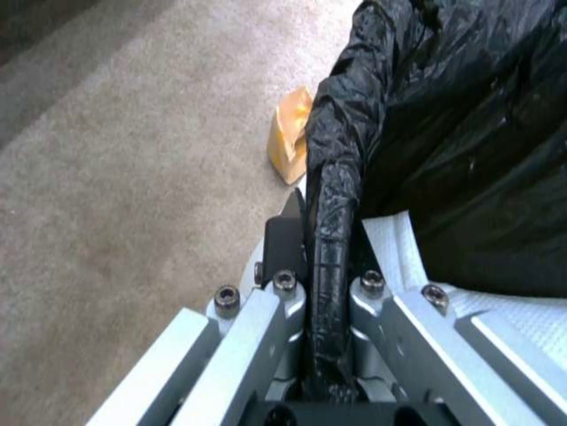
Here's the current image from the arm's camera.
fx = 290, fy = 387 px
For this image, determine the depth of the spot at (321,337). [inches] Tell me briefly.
The spot at (321,337) is at a depth of 3.5 in.

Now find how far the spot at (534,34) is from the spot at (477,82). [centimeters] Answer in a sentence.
Measured point to point, the spot at (477,82) and the spot at (534,34) are 3.0 cm apart.

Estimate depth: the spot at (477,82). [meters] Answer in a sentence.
The range from the camera to the spot at (477,82) is 0.162 m.

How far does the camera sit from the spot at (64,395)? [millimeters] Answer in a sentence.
The spot at (64,395) has a depth from the camera of 363 mm.

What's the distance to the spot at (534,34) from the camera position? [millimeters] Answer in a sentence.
The spot at (534,34) has a depth from the camera of 154 mm.

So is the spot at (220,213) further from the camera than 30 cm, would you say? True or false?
True

